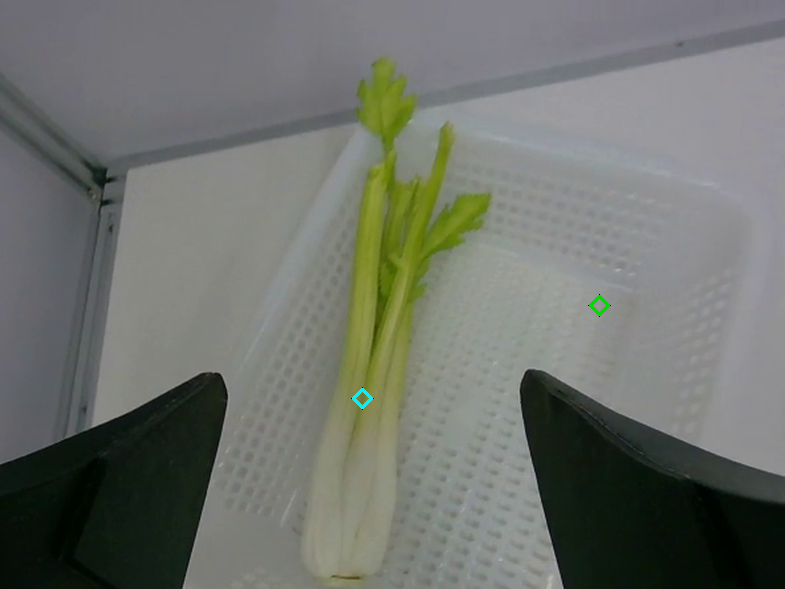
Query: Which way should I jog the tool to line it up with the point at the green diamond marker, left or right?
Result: right
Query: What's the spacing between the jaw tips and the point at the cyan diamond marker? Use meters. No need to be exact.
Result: 0.21
